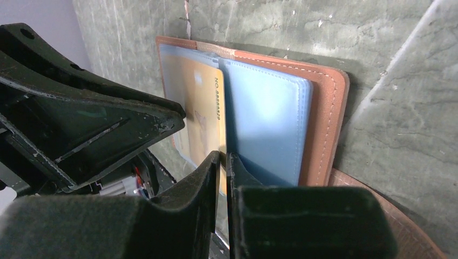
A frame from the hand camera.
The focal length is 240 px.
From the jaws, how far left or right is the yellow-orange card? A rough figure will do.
Left by 2 centimeters.
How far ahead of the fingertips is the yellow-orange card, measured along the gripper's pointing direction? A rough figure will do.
Around 4 centimeters.
